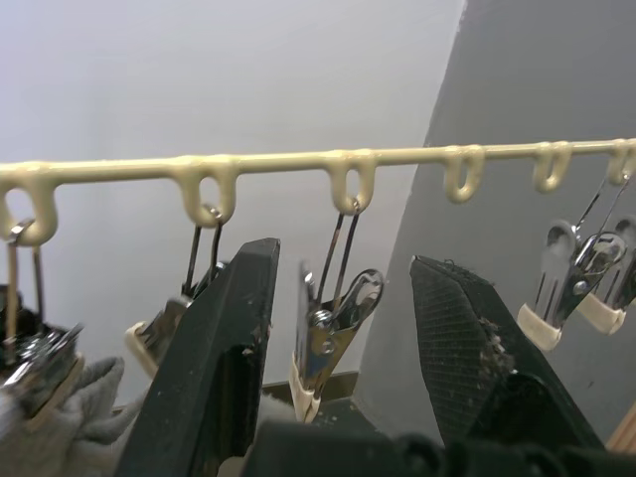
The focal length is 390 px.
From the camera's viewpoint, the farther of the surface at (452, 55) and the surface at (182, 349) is the surface at (452, 55).
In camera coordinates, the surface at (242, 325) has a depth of 2.6 in.
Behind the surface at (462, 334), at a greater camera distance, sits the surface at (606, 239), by 4.7 in.
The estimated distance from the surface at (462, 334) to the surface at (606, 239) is 6.7 in.
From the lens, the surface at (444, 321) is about 3.3 in away.
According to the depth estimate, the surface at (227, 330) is 2.6 in from the camera.
